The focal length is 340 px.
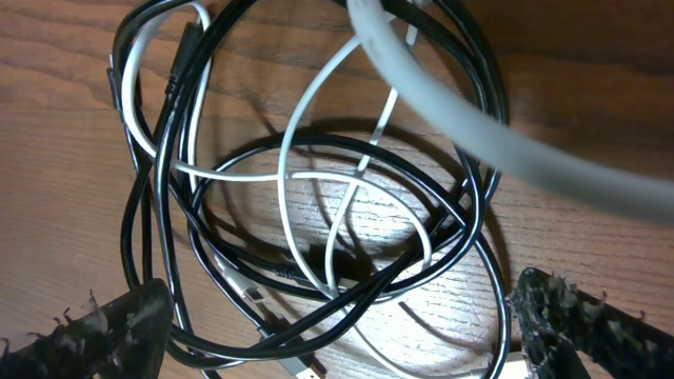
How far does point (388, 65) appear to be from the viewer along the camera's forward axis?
0.117m

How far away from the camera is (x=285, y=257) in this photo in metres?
0.166

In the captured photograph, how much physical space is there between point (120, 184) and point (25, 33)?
0.087m

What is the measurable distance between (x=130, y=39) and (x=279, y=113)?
0.072 m

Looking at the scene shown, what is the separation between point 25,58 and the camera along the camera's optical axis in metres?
0.178

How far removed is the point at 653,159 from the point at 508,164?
4.2 cm

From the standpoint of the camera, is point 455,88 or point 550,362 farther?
point 455,88

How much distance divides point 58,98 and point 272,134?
128 millimetres

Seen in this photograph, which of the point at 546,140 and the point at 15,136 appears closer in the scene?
the point at 546,140

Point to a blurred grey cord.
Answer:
[474, 126]

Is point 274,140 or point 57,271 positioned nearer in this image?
point 274,140

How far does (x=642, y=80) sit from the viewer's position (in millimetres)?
101

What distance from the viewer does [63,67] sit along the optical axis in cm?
17.2

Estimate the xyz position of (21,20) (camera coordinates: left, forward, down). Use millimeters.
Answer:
(156, 170, -84)

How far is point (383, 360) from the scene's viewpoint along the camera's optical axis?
163 mm

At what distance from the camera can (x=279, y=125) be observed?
5.66 inches

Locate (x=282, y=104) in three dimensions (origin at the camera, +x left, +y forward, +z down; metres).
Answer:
(0.021, 0.140, -0.034)

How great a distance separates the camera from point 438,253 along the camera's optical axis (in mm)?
138
